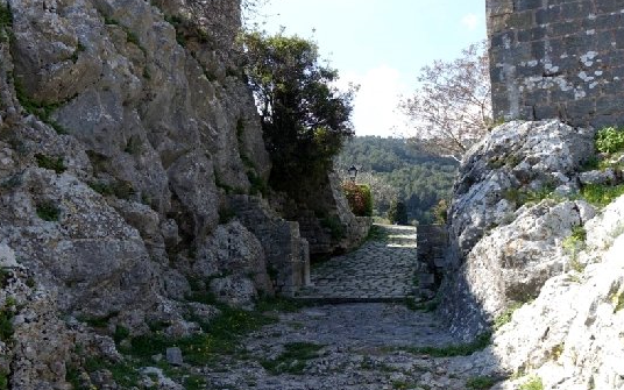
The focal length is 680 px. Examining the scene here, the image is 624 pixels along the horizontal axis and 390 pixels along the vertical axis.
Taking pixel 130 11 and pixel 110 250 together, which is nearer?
pixel 110 250

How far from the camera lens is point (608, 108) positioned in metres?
10.3

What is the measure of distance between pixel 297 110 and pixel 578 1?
9.53 metres

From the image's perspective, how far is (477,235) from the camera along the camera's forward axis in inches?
385

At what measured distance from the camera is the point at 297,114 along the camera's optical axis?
1888 centimetres

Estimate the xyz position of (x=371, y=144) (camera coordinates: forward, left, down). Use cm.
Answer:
(6400, -562, -467)

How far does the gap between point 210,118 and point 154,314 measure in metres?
6.18

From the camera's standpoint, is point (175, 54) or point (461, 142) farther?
point (461, 142)

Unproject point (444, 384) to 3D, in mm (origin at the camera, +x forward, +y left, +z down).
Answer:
(7097, -1393, 2002)

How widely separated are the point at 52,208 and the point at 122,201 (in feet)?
5.45

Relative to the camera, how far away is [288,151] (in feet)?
61.6

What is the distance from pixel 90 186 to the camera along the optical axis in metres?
9.75

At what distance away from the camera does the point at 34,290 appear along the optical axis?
238 inches

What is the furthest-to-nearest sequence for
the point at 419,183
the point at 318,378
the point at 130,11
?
1. the point at 419,183
2. the point at 130,11
3. the point at 318,378

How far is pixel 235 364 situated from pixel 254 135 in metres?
9.22

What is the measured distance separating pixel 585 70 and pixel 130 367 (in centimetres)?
787

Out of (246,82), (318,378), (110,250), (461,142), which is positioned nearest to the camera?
(318,378)

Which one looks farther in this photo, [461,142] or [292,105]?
[461,142]

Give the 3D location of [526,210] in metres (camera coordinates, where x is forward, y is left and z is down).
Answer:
(9.04, -2.88, 0.20)

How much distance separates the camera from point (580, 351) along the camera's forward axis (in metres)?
5.22

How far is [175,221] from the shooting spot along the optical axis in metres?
12.1

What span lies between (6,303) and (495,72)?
27.0 feet

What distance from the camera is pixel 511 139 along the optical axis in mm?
10490
